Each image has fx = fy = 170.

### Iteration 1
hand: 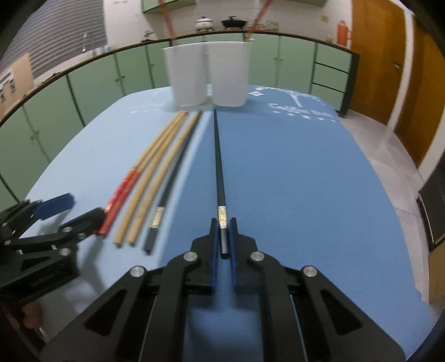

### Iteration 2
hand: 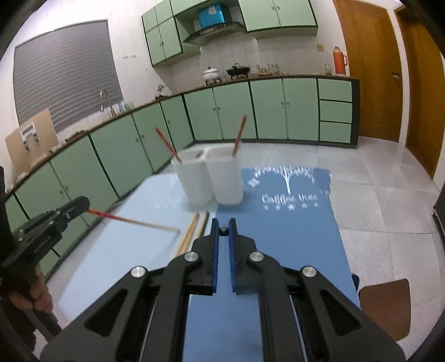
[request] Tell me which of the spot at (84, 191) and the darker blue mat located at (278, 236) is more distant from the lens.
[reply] The spot at (84, 191) is further away.
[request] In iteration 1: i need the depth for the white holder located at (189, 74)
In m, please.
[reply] 0.255 m or so.
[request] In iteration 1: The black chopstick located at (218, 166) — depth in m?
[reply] Depth: 0.172 m.
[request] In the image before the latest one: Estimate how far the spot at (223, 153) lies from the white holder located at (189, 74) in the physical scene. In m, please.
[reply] Close to 0.177 m.
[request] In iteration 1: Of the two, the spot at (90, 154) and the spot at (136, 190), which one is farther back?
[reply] The farther one is the spot at (90, 154).
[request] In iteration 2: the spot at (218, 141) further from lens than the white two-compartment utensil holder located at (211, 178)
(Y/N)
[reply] Y
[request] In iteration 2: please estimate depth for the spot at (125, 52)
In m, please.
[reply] It's about 1.586 m away.
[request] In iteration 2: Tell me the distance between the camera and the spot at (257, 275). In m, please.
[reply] It's 0.071 m away.
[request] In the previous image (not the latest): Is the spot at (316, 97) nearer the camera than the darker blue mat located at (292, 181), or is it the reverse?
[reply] the darker blue mat located at (292, 181)
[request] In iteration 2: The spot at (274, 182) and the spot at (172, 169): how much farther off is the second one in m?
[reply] Roughly 1.433 m.
